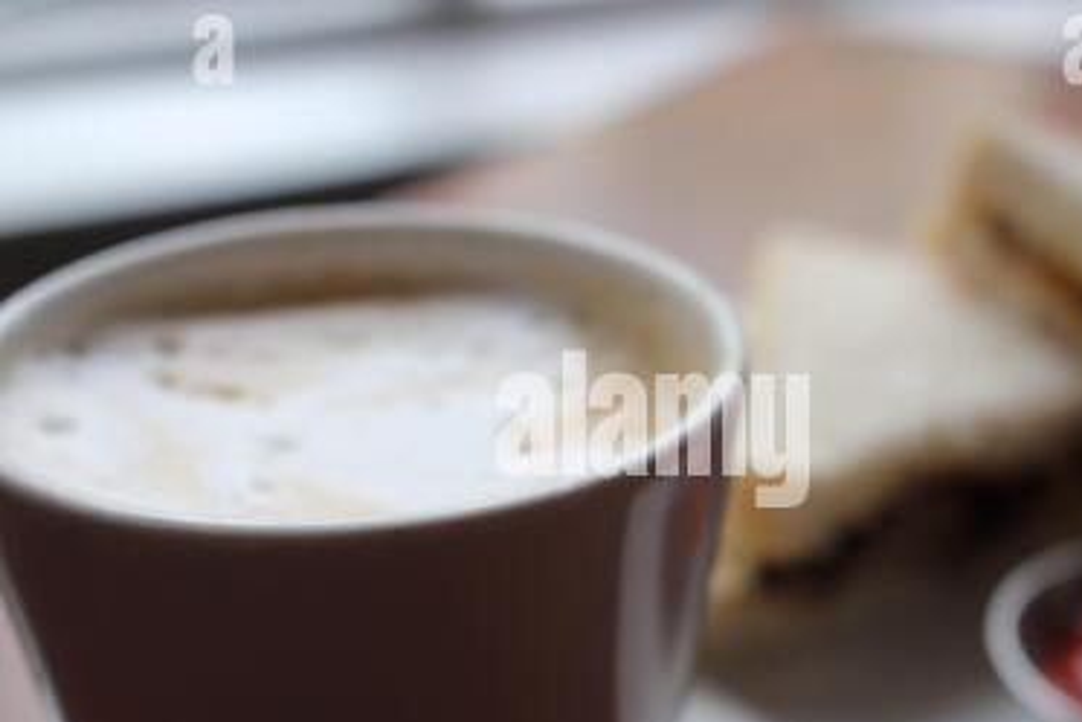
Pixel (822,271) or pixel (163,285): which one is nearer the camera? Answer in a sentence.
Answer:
Pixel (163,285) is closer.
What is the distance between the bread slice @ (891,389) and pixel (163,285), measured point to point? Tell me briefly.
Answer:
About 0.236 metres, straight-line.
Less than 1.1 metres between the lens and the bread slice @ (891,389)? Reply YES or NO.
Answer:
YES
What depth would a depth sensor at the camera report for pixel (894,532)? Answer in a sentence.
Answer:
It's 0.713 metres away.
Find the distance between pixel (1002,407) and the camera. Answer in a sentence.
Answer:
I'd say 0.726 metres.
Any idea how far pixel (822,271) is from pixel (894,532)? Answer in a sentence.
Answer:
They're about 0.110 metres apart.
